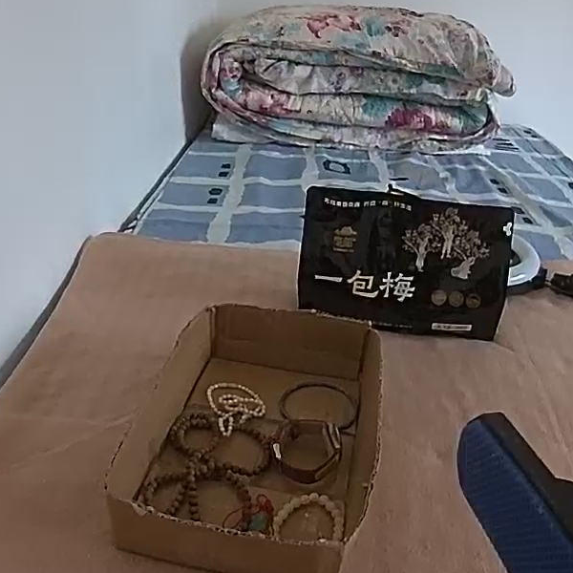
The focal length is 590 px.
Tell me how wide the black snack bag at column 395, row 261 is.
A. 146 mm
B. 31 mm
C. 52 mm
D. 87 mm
A.
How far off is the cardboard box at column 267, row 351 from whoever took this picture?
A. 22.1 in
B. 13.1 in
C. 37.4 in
A.
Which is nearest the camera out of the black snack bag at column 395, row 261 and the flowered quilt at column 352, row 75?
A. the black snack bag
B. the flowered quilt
A.
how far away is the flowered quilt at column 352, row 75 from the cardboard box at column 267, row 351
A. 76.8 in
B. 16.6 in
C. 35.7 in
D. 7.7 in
C.
